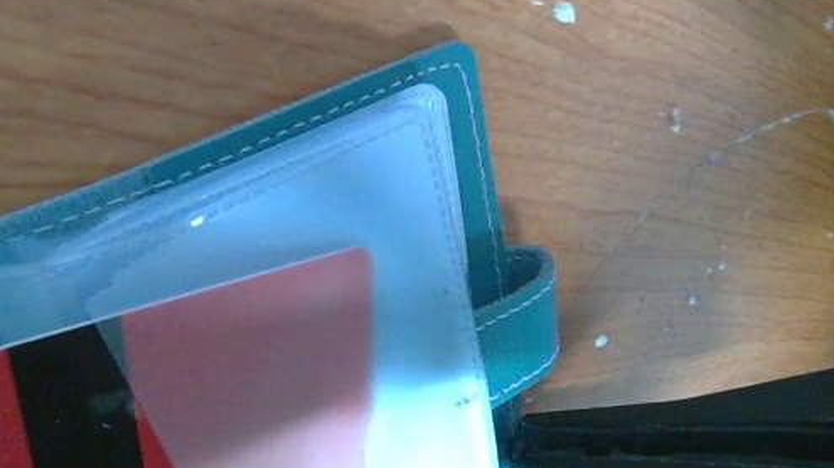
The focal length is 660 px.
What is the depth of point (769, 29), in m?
0.167
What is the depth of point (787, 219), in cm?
20.7
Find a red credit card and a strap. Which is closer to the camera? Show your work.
Red credit card: at (91, 435), depth: about 7.1 cm
Strap: at (518, 325), depth: about 11.6 cm
Comparison: 7.1 < 11.6
Closer: red credit card
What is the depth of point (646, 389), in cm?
18.7
